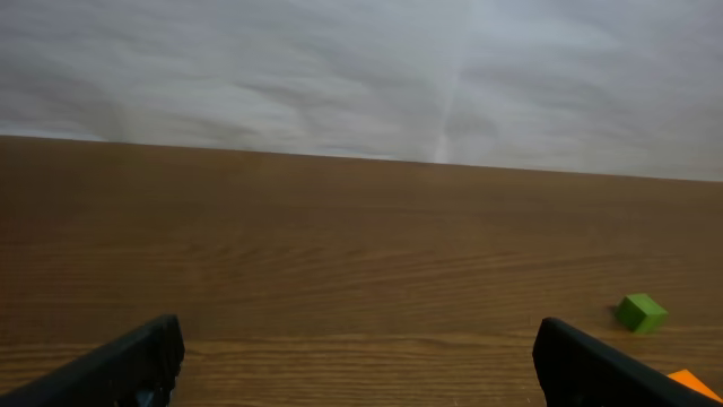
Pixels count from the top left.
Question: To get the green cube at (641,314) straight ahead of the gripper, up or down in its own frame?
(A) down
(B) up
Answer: (A)

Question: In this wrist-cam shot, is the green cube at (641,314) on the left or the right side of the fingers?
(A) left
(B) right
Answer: (B)

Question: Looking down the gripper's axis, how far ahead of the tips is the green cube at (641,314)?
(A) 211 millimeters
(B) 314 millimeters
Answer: (A)

